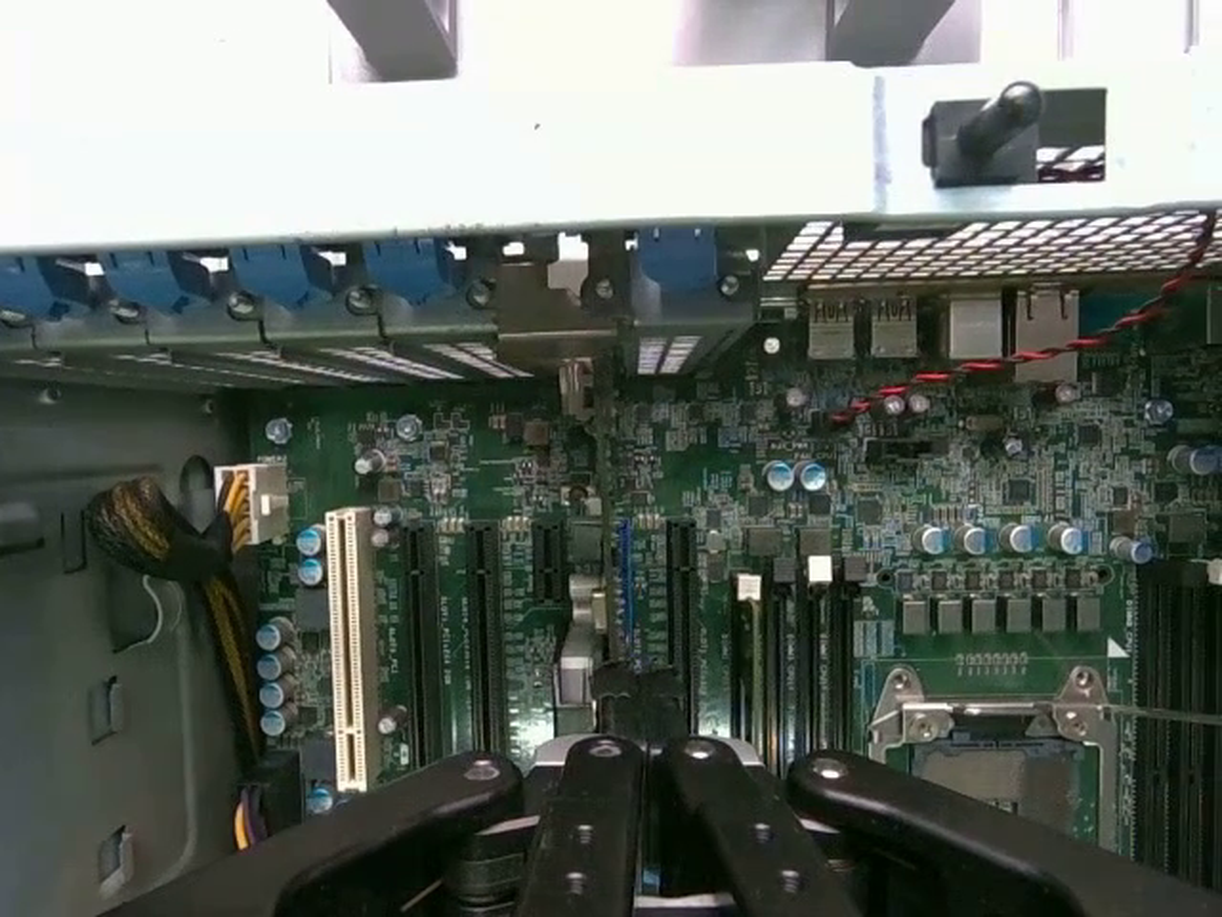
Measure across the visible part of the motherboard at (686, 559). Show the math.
Physical size ≈ 26.8 cm
Endpoints: (282, 539), (1144, 583)
Size in pixels = √((1144 − 282)² + (583 − 539)²) = 863 px
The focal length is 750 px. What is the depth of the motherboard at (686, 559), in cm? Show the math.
Depth = focal length × physical size ÷ size in pixels = 750 × 26.8 ÷ 863 = 23.3 cm
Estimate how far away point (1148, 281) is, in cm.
19.6
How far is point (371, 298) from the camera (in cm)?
12.5
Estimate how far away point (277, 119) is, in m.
0.083
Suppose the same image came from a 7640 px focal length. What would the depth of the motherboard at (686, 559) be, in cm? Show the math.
Depth = focal length × physical size ÷ size in pixels = 7640 × 26.8 ÷ 863 = 237.3 cm
